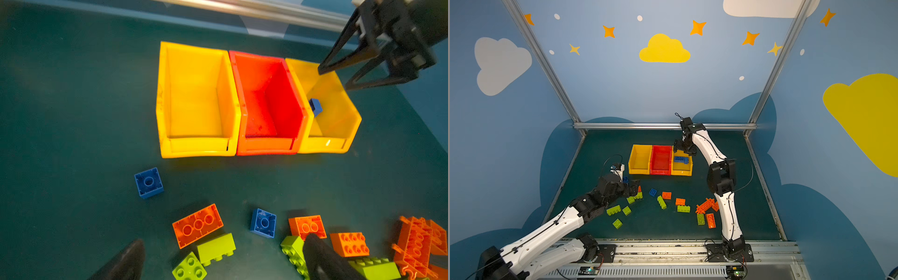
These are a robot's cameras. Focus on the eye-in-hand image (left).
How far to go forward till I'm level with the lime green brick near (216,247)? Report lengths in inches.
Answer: approx. 3 inches
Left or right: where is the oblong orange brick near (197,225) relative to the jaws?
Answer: left
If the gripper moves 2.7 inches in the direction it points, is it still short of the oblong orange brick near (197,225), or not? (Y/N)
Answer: Y
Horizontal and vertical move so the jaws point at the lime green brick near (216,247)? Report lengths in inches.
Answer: 0 inches left, then 4 inches down
